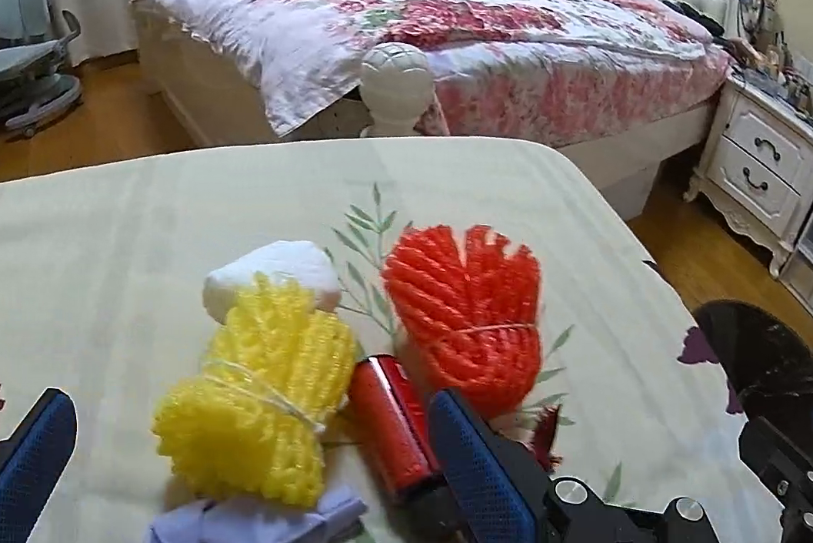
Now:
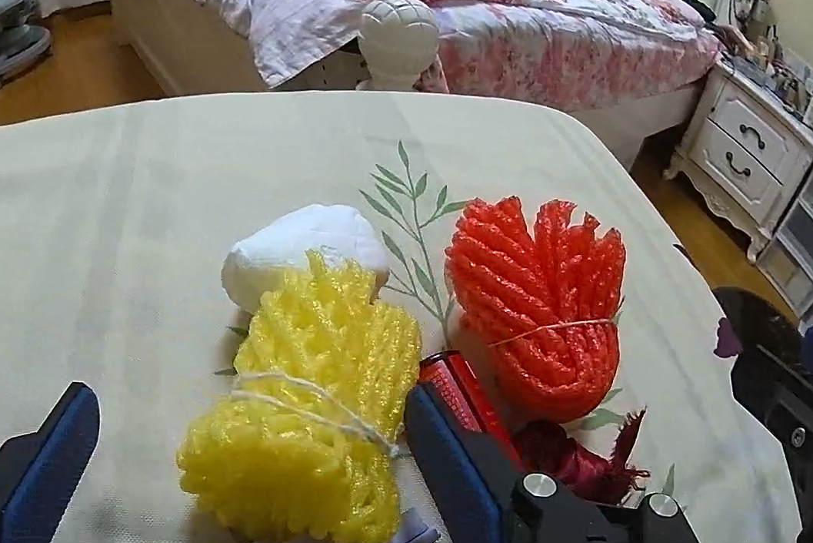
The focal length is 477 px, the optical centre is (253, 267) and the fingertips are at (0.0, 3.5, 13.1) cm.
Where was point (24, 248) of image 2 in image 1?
[47, 281]
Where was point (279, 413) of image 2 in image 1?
[216, 387]
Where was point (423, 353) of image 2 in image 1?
[361, 356]
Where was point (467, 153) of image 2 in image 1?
[437, 190]
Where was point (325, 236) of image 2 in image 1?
[281, 264]
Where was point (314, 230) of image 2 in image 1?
[273, 260]
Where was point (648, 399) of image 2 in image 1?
[591, 400]
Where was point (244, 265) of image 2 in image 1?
[217, 288]
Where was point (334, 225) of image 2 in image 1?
[290, 255]
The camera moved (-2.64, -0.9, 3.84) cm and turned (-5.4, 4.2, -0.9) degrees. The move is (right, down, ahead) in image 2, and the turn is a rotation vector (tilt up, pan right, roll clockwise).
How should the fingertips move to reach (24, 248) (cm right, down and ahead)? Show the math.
Match in image 1: (47, 281)
Lens distortion: too large to triangulate
Depth by eye: about 20.4 cm
Right of the camera: about -10.7 cm
Down from the camera: about -0.9 cm
Offset = (right, down, depth) - fingertips = (-10.7, -0.9, 20.4) - (0.0, 3.5, 13.1) = (-10.7, -4.4, 7.3) cm
Between the fingers? no
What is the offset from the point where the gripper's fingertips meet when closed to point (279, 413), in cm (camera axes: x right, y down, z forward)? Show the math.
Match in image 1: (216, 387)
Lens distortion: small
Corrected for the turn = (216, 387) rotated by (5.4, -4.2, 0.9) degrees = (180, 340)
Disparity in x = 180 - 279 = -99 px
Pixels from centre = 180 - 253 = -73 px
Depth = (focal length * move right - pixels from centre * move ahead) / disparity = (477 * (-2.64) - (-73) * 3.84) / (-99) = (-1259.28 - (-280.32)) / (-99) = -978.96 / (-99) = 9.9 cm
Right of the camera = (x - centre x) * depth / focal length = (279 - 253) * 9.9 / 477 = 0.5 cm
Down from the camera = (y - centre y) * depth / focal length = (413 - 267) * 9.9 / 477 = 3.0 cm
Offset = (right, down, depth) - fingertips = (0.5, 3.0, 9.9) - (0.0, 3.5, 13.1) = (0.5, -0.5, -3.2) cm
Between the fingers? maybe
